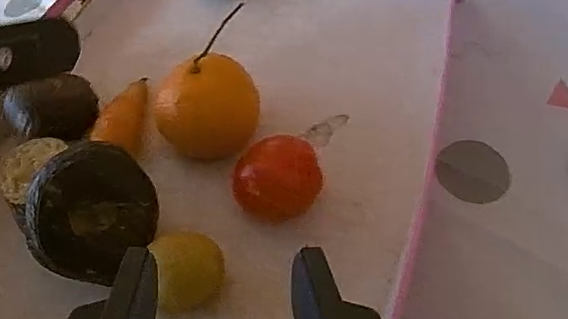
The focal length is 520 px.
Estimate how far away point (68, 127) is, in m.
0.210
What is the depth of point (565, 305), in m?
0.143
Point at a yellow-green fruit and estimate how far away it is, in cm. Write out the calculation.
Location: (186, 271)
Edge pixels: (182, 230), (197, 310)
Apparent size = sqrt((197 - 182)^2 + (310 - 230)^2) = 81 px
True size ≈ 2.6 cm
Depth = focal length * true size / apparent size = 520 * 2.6 / 81 = 16.7 cm
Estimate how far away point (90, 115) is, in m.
0.218
